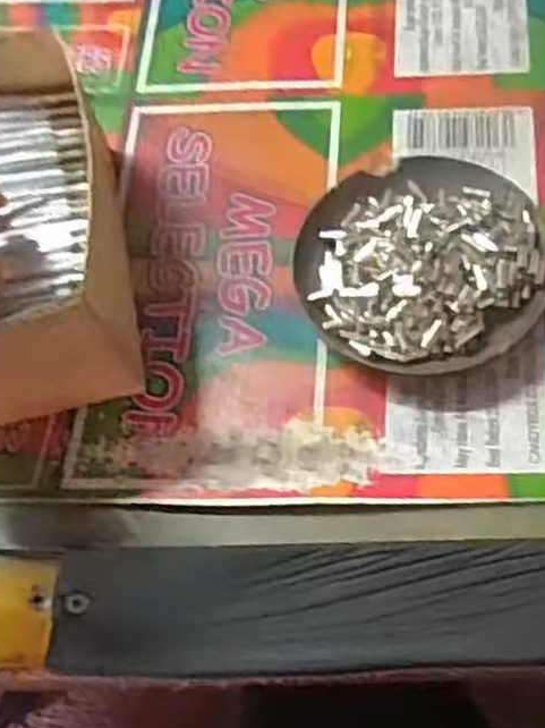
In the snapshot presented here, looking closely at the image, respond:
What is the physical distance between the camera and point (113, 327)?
37.0cm

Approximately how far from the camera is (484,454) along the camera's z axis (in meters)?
0.35

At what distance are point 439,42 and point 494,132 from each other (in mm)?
69

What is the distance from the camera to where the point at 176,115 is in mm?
478

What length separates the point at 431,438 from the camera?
35.7 centimetres

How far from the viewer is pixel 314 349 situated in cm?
39.0

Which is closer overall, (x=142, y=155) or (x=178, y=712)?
(x=142, y=155)

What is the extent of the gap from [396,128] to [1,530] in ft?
0.88

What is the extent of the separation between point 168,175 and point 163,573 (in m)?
0.21

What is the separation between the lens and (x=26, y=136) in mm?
430

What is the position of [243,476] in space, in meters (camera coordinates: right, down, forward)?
(-0.011, 0.049, 0.363)

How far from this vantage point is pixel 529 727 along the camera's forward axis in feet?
2.89

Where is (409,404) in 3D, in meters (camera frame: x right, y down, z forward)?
(0.060, 0.018, 0.367)

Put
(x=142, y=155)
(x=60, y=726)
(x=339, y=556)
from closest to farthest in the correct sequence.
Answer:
(x=339, y=556) → (x=142, y=155) → (x=60, y=726)

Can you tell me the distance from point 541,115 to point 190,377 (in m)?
0.22

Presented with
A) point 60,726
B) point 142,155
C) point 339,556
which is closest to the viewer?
point 339,556

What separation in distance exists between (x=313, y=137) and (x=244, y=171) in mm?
39

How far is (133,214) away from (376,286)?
13.9 cm

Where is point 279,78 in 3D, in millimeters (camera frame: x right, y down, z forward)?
(8, -146, 481)

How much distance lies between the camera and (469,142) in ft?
1.44

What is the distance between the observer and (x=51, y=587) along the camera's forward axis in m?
0.35

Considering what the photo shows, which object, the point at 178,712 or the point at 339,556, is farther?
the point at 178,712
